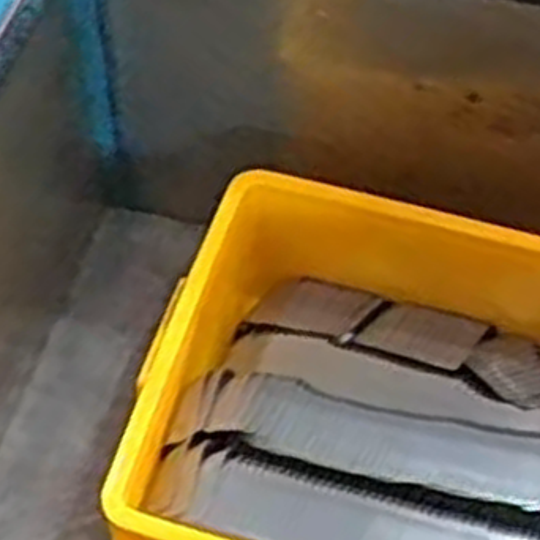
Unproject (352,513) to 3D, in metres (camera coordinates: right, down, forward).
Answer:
(0.061, 0.178, 0.876)

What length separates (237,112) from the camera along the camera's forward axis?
108.3 cm

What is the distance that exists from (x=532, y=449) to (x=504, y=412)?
73mm

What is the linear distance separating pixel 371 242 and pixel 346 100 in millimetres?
132

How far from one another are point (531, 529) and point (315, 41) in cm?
42.0

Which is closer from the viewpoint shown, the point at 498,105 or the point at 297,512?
the point at 297,512

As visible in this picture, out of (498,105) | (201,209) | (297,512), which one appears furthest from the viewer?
(201,209)

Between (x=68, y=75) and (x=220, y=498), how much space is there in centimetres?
42.9

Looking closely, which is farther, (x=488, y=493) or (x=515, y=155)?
(x=515, y=155)

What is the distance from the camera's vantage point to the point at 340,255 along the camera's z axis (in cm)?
103.0

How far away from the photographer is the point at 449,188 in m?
1.098

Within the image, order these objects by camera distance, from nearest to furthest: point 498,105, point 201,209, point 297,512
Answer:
1. point 297,512
2. point 498,105
3. point 201,209

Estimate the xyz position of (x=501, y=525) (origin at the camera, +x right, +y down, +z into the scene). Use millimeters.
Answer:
(169, 186, 873)

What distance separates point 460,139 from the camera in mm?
1014

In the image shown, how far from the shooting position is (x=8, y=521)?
1015 millimetres

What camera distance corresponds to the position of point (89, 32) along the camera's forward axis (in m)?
1.032

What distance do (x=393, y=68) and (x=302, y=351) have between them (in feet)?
0.837

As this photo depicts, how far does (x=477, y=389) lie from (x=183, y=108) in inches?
14.61

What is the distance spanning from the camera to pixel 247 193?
101.1 cm

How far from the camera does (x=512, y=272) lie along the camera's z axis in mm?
988

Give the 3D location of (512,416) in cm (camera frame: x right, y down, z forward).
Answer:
(19.8, 11.9, 96.7)

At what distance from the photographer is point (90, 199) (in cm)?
122.6

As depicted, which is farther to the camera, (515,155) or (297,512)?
(515,155)
